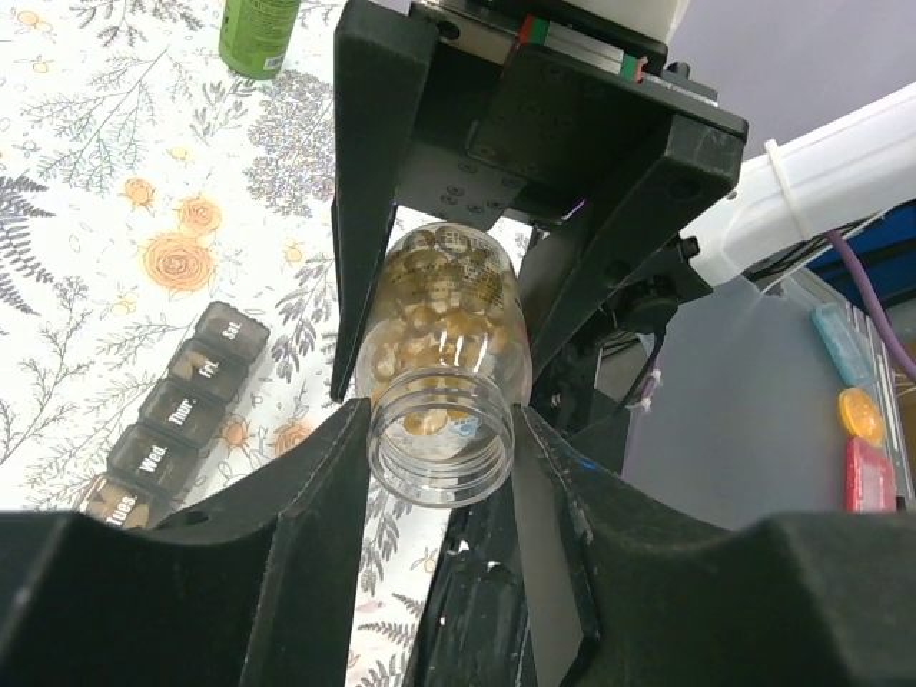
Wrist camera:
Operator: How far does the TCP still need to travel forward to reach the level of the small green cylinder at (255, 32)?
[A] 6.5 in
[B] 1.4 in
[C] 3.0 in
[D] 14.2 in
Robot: [D] 14.2 in
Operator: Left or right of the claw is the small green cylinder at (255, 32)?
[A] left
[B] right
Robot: [A] left
